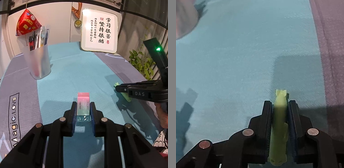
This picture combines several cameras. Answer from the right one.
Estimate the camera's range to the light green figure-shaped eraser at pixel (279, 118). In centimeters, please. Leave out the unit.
11.5
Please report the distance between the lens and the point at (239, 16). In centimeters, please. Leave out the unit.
20.4
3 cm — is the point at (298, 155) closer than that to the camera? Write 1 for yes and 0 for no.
0
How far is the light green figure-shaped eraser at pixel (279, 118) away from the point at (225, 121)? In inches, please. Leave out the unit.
2.4
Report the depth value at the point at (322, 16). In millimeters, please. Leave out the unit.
162
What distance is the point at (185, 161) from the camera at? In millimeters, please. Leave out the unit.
59
